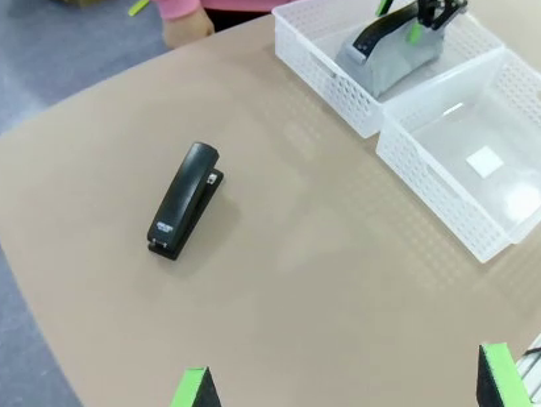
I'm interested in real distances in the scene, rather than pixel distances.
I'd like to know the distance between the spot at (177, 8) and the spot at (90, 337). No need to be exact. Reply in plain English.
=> Roughly 0.57 metres.
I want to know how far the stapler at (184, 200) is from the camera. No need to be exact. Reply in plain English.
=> The stapler at (184, 200) sits about 0.47 metres away.
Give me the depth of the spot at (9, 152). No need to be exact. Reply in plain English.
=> It's roughly 0.54 metres from the lens.
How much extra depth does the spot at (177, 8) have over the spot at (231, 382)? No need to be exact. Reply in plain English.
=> Just about 0.34 metres.
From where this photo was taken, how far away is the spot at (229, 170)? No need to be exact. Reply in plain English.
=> Approximately 0.55 metres.
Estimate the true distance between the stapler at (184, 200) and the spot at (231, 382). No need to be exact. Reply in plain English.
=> It's about 0.18 metres.
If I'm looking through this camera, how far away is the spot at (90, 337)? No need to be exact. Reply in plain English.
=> Estimated at 0.43 metres.
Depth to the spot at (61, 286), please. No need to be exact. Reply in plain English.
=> The depth is 0.45 metres.
